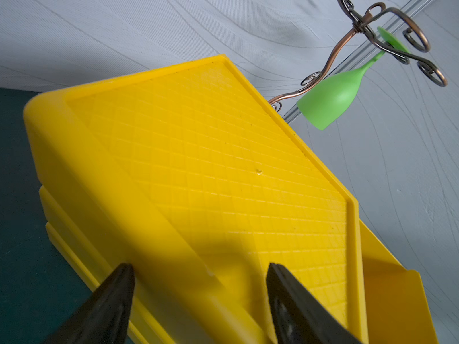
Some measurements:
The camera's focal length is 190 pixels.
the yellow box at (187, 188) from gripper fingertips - 4.1 cm.
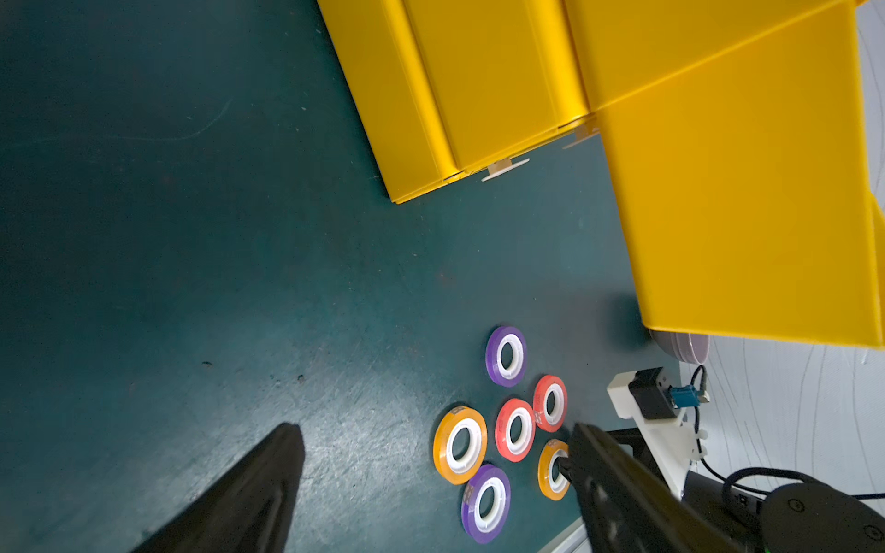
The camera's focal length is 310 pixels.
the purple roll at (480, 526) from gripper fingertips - 22.7 cm.
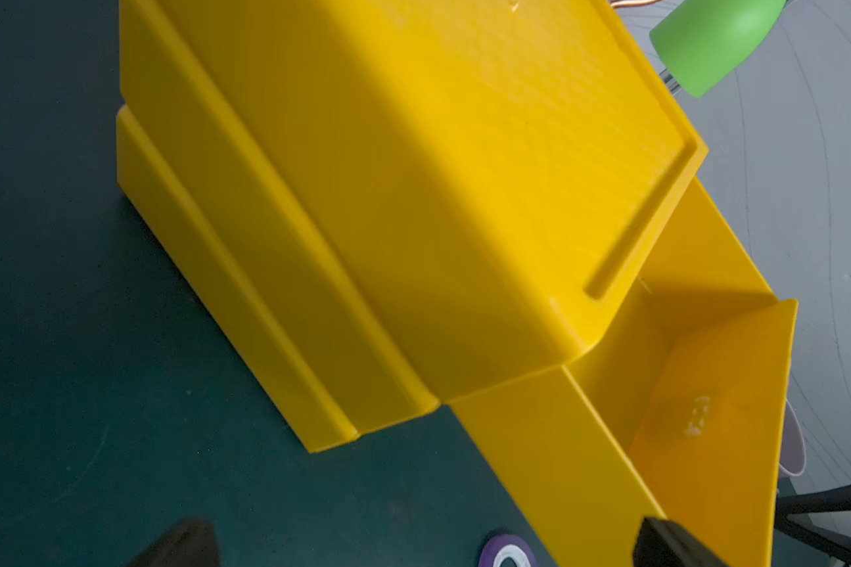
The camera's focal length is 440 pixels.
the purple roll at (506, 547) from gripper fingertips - 27.3 cm.
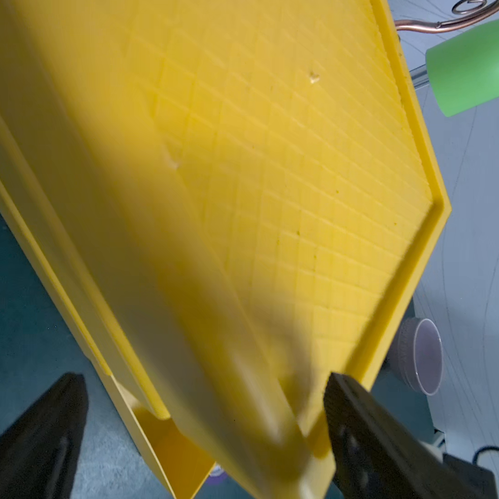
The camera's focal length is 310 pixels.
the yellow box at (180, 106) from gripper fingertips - 8.0 cm.
